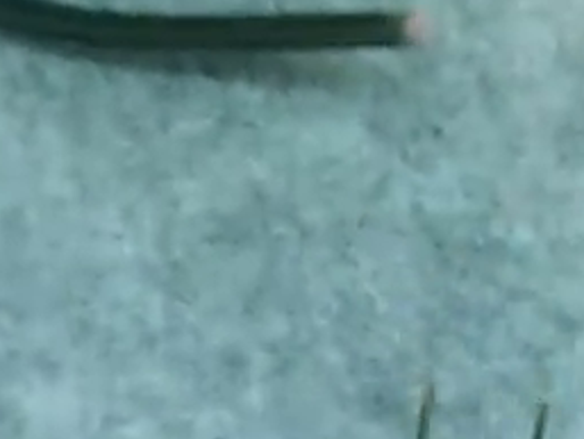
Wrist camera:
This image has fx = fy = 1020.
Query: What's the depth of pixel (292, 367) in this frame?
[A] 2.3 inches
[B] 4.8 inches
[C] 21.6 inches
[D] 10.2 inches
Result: B
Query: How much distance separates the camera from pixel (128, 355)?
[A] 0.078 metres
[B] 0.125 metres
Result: B
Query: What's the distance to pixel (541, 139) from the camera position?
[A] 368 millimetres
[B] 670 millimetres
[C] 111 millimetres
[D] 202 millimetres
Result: C
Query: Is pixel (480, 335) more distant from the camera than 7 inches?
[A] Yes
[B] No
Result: B
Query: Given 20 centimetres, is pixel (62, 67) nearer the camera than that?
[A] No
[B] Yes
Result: B
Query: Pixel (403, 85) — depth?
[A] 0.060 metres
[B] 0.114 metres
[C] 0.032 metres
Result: B
